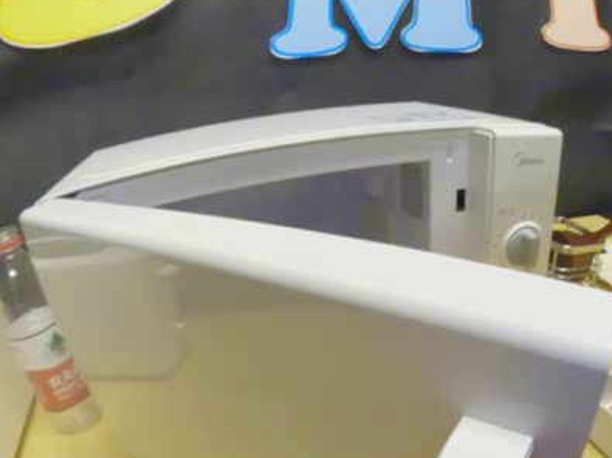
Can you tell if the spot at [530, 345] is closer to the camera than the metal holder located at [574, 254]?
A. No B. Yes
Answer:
B.
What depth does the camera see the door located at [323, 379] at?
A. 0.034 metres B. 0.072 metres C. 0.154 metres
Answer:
C.
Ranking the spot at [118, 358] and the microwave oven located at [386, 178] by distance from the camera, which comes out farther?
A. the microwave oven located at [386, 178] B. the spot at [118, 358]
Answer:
A.
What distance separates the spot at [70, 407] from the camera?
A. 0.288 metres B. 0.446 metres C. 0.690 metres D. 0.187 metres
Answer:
B.
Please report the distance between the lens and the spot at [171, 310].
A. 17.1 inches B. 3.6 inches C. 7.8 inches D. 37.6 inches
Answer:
C.
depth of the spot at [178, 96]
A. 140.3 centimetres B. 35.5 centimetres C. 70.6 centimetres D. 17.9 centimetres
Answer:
C.
